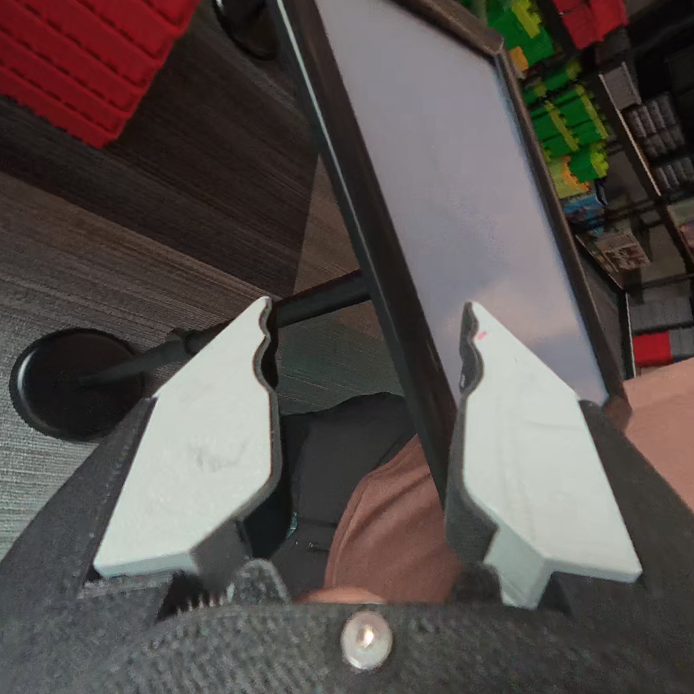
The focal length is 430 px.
Question: Need the closer of the spot at (x=683, y=77) and the spot at (x=163, y=273) to the camera.
Answer: The spot at (x=163, y=273)

Question: Pick the farther one: the spot at (x=128, y=19) or the spot at (x=264, y=311).
Answer: The spot at (x=128, y=19)

Question: distance from the spot at (x=128, y=19) to the spot at (x=219, y=82)?
Answer: Roughly 65.9 centimetres

